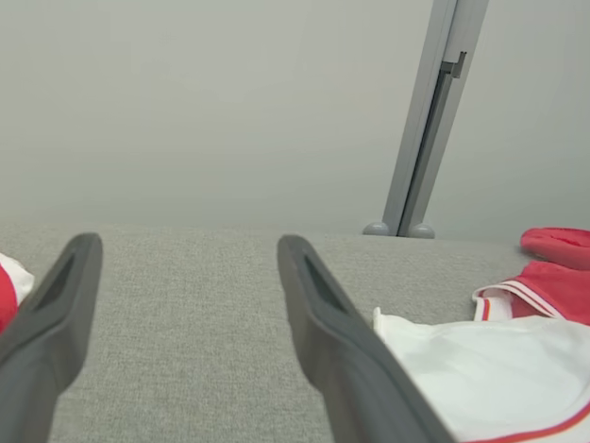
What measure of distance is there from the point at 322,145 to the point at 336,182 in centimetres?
6.4

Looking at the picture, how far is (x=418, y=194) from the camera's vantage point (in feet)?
2.473

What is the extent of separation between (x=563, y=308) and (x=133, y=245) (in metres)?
0.314

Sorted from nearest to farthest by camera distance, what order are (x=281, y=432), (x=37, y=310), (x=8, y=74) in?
(x=37, y=310)
(x=281, y=432)
(x=8, y=74)

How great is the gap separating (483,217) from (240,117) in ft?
1.347

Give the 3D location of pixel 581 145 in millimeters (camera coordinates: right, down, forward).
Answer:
(408, -109, 747)

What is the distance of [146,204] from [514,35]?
1.842ft

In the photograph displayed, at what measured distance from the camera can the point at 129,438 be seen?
21.3cm

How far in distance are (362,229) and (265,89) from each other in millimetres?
271

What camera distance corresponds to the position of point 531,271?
35.9 cm

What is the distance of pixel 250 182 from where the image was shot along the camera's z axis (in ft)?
2.317

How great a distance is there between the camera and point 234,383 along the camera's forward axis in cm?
25.3

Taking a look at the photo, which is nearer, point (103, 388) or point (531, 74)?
point (103, 388)

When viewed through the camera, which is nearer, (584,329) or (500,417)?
(500,417)

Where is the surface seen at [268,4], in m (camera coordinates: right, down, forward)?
(-0.034, -0.280, 0.599)

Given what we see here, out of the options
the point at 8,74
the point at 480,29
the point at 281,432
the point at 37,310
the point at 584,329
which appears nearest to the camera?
the point at 37,310

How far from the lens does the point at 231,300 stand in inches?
12.66

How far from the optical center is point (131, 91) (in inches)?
24.43

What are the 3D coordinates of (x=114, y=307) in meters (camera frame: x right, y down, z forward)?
(-0.120, 0.059, 0.296)

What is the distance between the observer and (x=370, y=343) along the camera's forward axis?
80 mm

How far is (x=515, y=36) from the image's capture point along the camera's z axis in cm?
66.4

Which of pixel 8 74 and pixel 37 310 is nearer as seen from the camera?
pixel 37 310

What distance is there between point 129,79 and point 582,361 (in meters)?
0.576
